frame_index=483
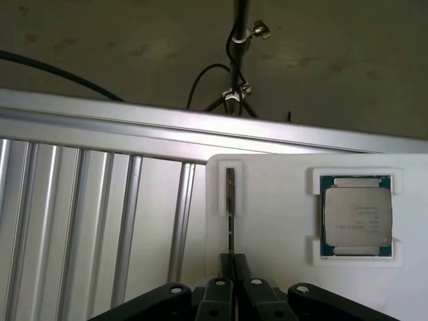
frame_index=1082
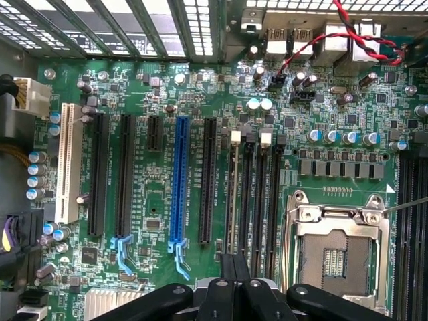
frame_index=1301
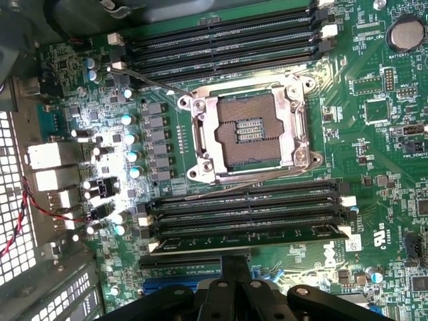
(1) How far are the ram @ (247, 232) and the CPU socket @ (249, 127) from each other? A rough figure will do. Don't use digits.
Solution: eight centimetres
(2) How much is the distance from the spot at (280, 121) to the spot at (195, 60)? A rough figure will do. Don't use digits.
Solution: eight centimetres
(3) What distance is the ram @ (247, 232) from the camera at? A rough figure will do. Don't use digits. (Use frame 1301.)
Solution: twenty centimetres
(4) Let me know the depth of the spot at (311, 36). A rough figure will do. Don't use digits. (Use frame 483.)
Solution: one hundred seven centimetres
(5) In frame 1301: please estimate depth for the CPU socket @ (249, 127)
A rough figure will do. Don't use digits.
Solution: twenty centimetres
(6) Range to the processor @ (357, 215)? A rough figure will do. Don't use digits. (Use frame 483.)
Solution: seventeen centimetres
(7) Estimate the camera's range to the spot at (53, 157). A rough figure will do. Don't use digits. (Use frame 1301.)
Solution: nineteen centimetres
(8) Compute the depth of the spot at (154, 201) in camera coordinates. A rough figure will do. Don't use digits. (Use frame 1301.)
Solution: twenty-one centimetres
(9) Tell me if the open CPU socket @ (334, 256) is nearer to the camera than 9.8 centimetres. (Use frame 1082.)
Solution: no
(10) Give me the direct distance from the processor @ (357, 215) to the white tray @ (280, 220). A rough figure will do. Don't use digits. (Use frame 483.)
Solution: five centimetres
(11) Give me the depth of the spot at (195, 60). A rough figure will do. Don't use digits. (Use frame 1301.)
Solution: twenty centimetres
